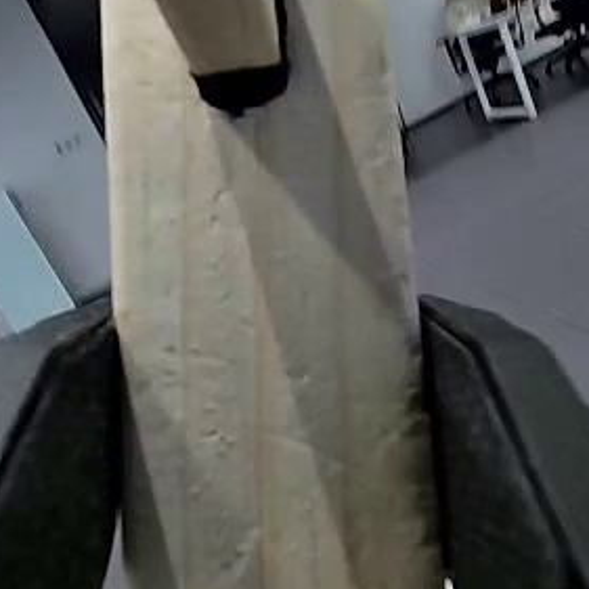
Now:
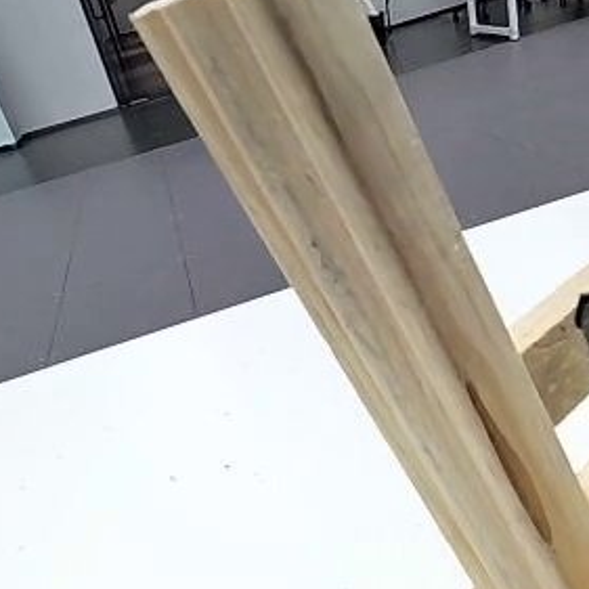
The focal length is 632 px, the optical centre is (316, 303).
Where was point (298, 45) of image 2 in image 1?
moved
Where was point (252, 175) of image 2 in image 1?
moved
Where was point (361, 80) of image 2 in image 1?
moved
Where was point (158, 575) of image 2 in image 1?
out of view
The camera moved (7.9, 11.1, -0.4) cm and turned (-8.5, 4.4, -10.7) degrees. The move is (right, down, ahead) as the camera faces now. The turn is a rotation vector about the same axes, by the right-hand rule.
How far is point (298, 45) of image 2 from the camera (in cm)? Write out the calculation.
In image 1: it moved, so can't triangulate
Depth ≈ 8.1 cm
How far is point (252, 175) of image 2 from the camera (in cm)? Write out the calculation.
In image 1: it moved, so can't triangulate
Depth ≈ 9.0 cm
